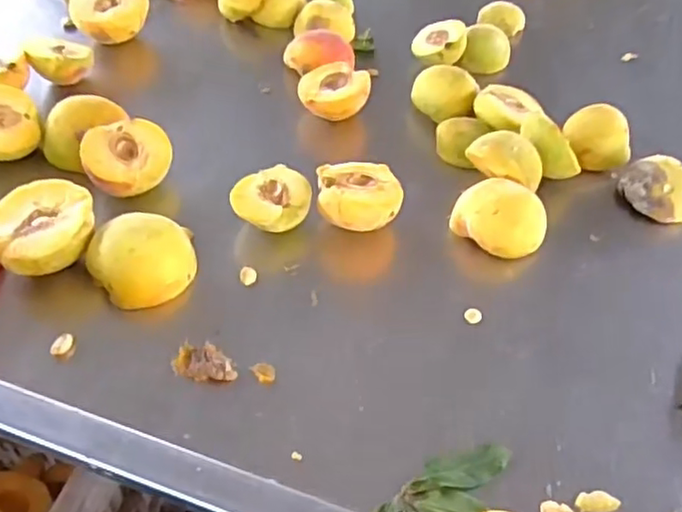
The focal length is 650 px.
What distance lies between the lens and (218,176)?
0.535 meters

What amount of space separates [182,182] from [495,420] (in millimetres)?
304

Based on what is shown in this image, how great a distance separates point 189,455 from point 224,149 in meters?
0.313

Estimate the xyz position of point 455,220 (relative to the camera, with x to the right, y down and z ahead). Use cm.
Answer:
(8.8, -2.7, 49.8)

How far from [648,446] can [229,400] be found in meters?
0.250

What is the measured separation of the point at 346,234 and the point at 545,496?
230 mm

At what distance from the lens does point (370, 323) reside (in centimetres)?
43.5

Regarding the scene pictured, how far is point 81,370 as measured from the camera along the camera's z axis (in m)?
0.402

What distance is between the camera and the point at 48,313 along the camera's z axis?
1.451ft

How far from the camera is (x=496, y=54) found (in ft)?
2.226

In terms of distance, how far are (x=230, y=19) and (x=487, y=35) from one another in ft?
0.926

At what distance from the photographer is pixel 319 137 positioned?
603mm

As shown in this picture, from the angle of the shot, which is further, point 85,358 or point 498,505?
point 85,358

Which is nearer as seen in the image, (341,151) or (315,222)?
(315,222)

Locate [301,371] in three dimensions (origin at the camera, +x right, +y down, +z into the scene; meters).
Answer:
(-0.024, 0.072, 0.404)

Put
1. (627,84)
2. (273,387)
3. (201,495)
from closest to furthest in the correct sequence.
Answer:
1. (201,495)
2. (273,387)
3. (627,84)

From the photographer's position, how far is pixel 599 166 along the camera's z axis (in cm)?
56.8

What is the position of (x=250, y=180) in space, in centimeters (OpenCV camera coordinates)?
(-6.8, -5.6, 48.8)

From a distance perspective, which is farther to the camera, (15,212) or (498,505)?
(15,212)

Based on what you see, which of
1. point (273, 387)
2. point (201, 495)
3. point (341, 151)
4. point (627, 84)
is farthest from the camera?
point (627, 84)

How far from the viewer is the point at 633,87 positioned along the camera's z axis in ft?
2.210

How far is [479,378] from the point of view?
405mm
